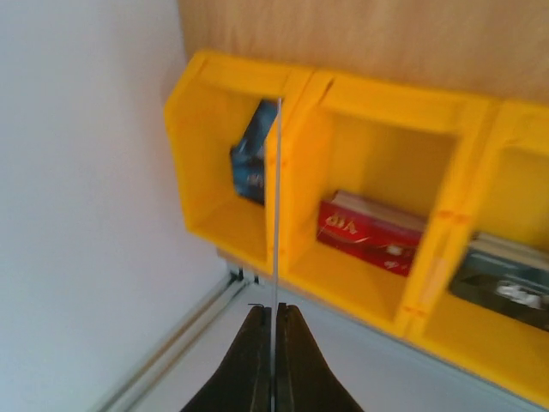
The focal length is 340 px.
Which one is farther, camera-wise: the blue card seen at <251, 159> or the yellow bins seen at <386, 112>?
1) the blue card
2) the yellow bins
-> 1
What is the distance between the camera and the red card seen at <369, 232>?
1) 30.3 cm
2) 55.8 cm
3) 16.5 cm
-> 1
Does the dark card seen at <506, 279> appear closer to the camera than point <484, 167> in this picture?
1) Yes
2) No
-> 2
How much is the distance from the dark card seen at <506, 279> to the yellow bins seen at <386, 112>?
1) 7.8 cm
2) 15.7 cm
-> 2
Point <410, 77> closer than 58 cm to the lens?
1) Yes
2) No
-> 1
